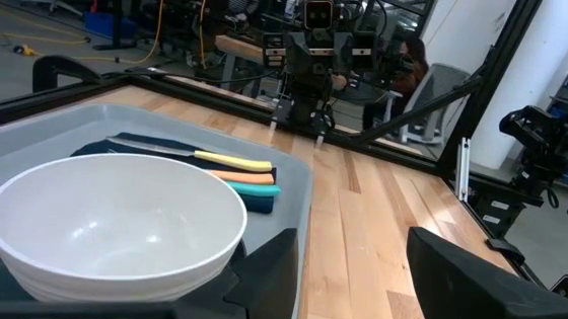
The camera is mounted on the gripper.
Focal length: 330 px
* **forward reach from the fingertips to the white bowl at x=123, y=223:** 6.0 inches.
* **the white bowl L-R distance from jaws:** Left: 7.2 inches.
